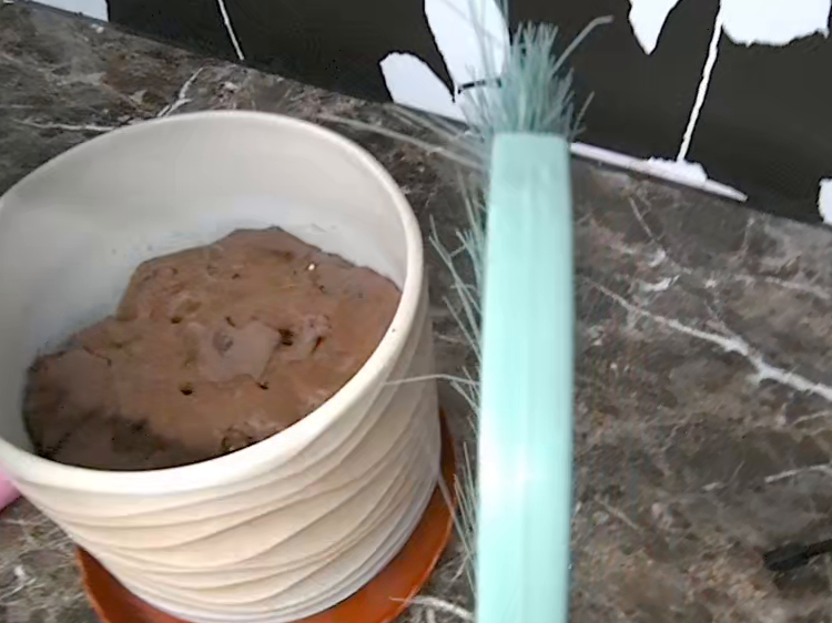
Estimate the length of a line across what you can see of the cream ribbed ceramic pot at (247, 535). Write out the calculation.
Physical size ≈ 23.8 cm
Edges: (38, 168), (409, 532)
Apparent size = √((409 - 38)² + (532 - 168)²) = 520 px
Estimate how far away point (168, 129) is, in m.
0.37
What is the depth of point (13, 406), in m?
0.33
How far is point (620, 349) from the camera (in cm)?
51.6
